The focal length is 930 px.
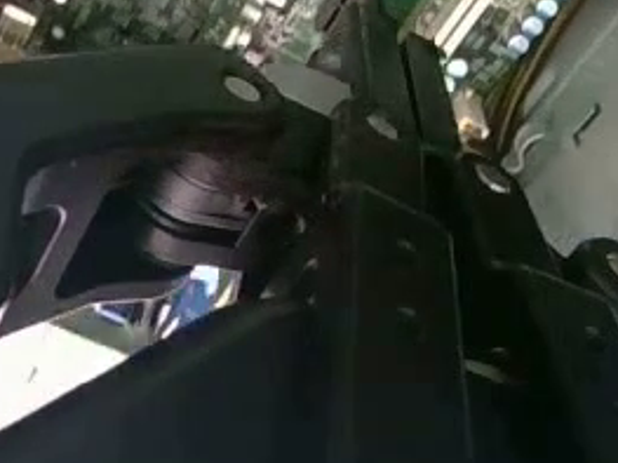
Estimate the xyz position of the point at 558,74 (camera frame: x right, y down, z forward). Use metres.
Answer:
(0.094, -0.060, 0.348)

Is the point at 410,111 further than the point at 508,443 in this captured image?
Yes

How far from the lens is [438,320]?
8.9 cm

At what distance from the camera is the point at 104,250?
0.358 ft

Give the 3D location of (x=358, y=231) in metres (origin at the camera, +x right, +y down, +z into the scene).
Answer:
(0.005, 0.000, 0.096)

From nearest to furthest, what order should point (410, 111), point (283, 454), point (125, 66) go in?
1. point (283, 454)
2. point (125, 66)
3. point (410, 111)

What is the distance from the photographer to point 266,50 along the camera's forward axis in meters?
0.367

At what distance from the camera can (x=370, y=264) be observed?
91mm

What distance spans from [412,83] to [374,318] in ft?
0.234

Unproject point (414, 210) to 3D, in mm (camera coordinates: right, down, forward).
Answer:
(13, -3, 113)

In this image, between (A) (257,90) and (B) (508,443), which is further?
(A) (257,90)

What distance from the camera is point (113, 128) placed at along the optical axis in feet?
0.322

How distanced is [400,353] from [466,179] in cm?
5.2

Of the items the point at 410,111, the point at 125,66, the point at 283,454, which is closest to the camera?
the point at 283,454

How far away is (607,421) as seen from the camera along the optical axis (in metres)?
0.086

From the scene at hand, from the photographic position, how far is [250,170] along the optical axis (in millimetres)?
115

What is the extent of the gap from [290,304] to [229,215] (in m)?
0.029

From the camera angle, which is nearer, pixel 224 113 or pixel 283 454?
pixel 283 454

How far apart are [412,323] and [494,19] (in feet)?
0.947

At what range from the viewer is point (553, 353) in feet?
0.305

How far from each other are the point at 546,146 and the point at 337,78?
0.200 meters

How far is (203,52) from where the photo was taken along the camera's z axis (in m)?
0.118
